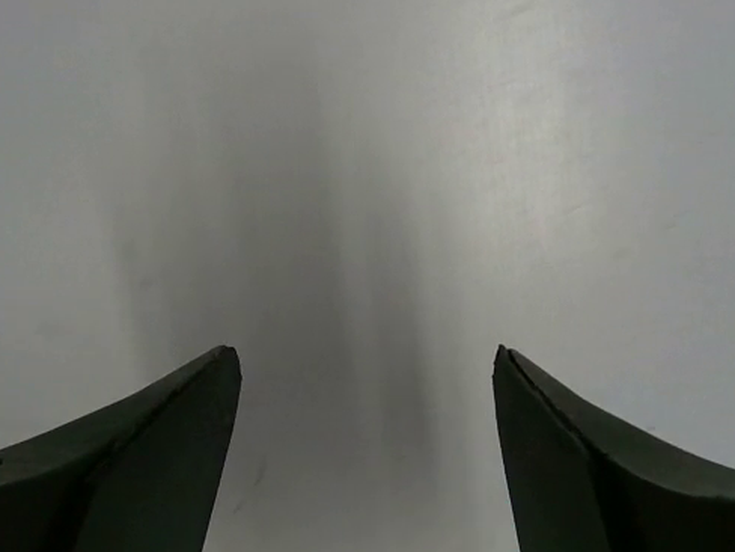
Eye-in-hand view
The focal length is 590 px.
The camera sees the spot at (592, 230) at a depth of 24.8 centimeters.
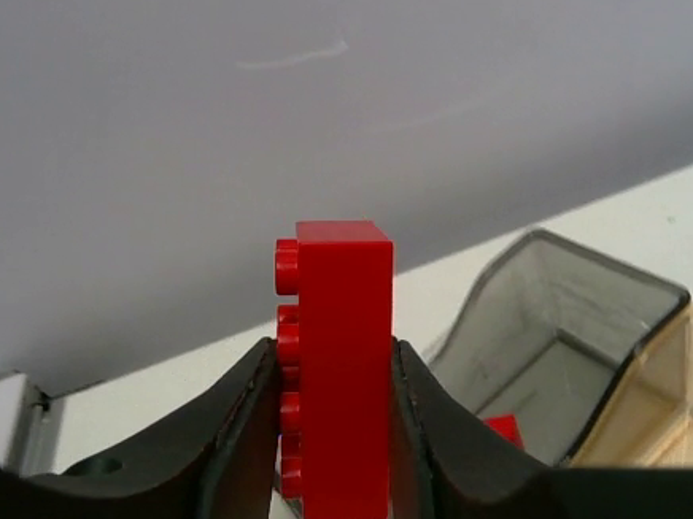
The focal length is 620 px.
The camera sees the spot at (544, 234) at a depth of 27.8 centimeters.
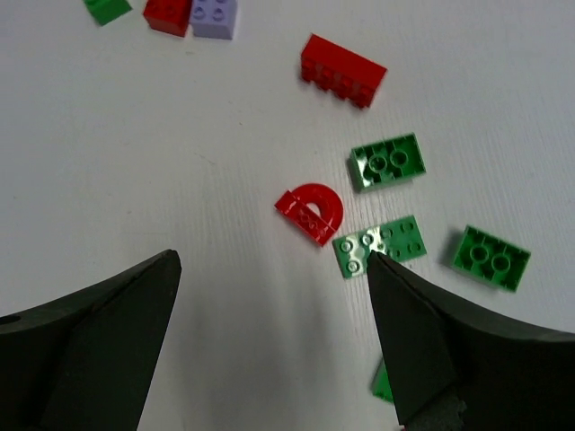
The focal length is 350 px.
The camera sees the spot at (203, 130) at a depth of 29.1 centimeters.
